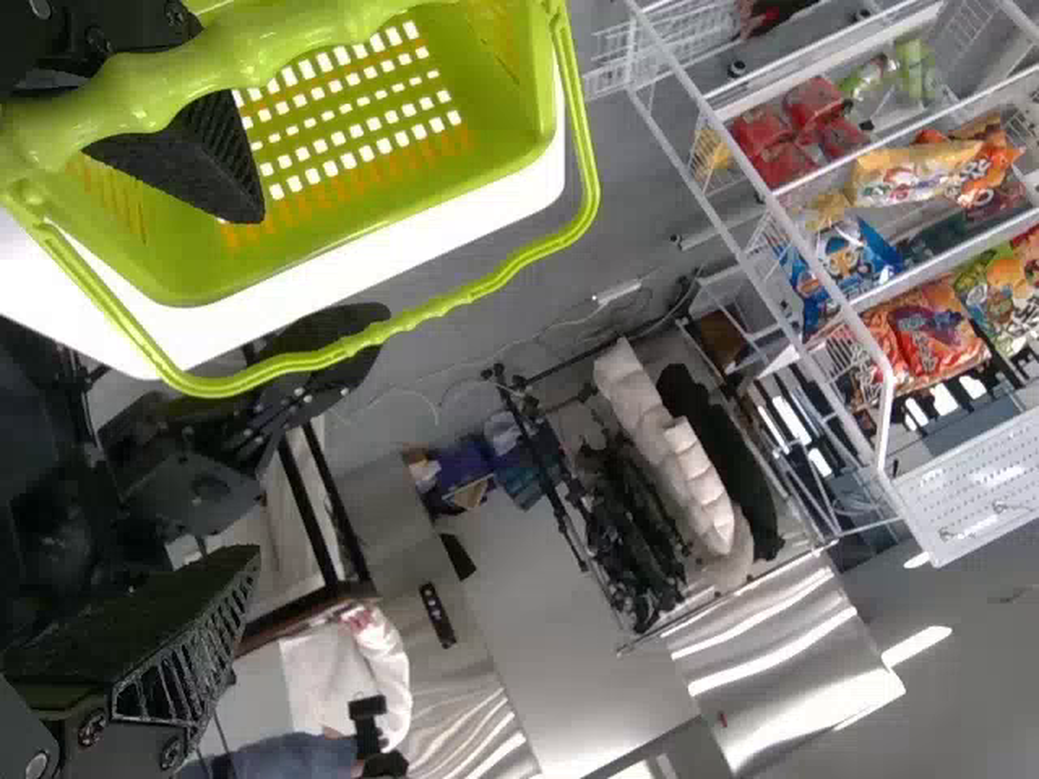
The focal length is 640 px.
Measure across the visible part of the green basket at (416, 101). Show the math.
Actual span ~ 26.8 cm
Opposite edges: (68, 273), (572, 42)
Span in the image = sqrt((572 - 68)**2 + (273 - 42)**2) = 554 px
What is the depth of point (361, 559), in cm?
193.1
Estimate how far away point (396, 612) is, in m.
3.573
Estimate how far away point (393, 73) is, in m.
0.405
